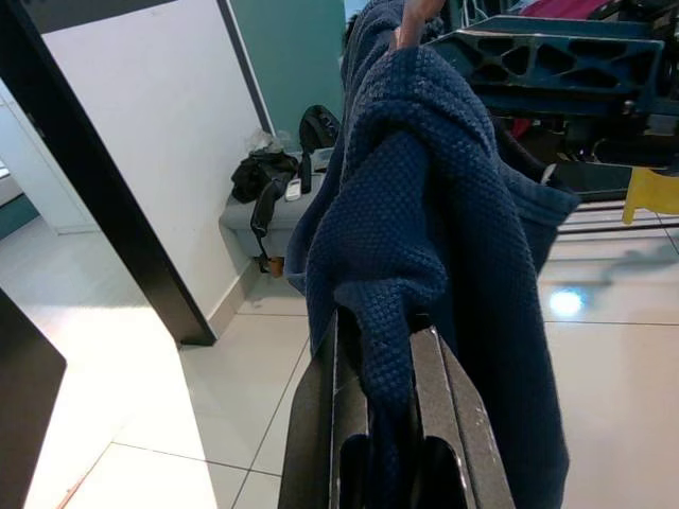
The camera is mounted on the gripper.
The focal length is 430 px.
Camera distance of the point at (464, 215) (cm)?
8.8
What's the spatial distance between the point at (190, 452) and the point at (171, 402) (cm)?
17.8
please estimate depth for the point at (192, 404)
Measure in cm.
116.6
i need the depth for the point at (190, 452)
Measure in cm.
105.6
Between the point at (381, 121) and the point at (404, 399), what's the distance (cm)?
5.2
Depth reading at the point at (404, 399) (cm)?
7.1
Say whether the point at (419, 165) sits closer to the lens than the point at (171, 402) does.
yes
How far away does the point at (381, 121) sit from the point where this was shot (cm)?
8.5
